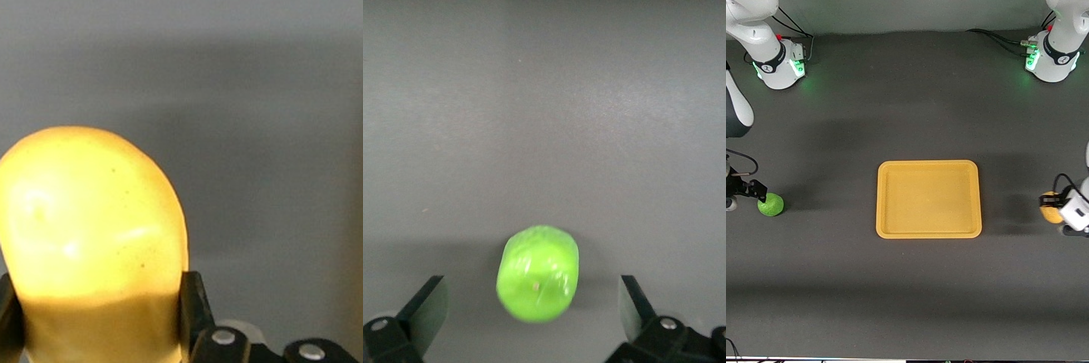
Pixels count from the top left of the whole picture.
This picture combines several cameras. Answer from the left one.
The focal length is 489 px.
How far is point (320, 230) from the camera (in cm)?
28.2
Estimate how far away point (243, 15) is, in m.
0.24
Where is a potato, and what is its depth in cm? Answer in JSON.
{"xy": [89, 260], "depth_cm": 12.5}
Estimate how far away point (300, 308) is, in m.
0.30
